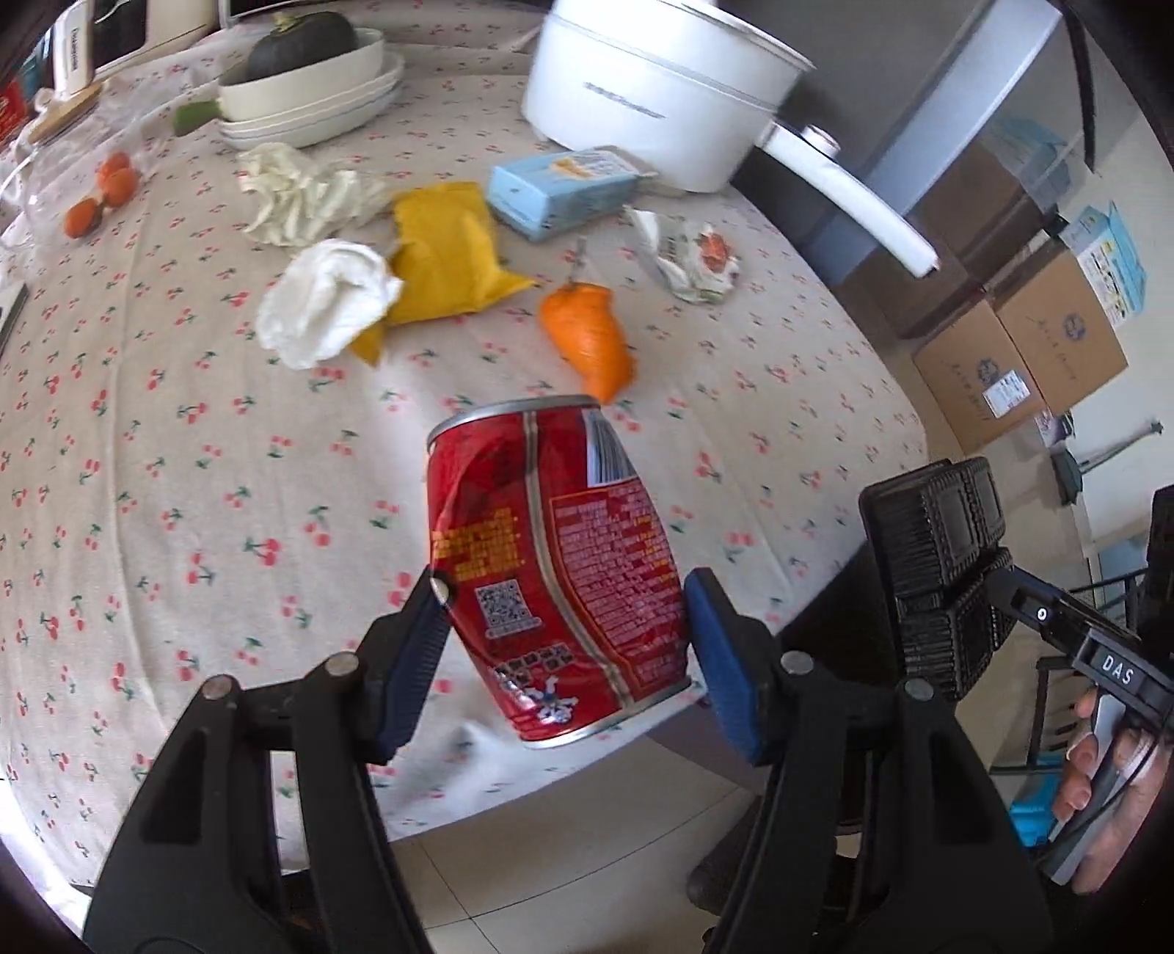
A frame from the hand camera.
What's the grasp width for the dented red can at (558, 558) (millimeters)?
Looks like 56 millimeters.
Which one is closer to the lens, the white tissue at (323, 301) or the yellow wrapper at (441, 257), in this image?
Looks like the white tissue.
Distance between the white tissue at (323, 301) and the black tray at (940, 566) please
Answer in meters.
I get 0.289 meters.
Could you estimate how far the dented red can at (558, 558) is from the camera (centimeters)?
I'd say 9.9 centimeters.
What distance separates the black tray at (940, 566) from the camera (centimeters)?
Roughly 13.1 centimeters from the viewpoint.
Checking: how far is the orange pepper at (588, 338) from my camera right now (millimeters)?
199 millimeters or so.
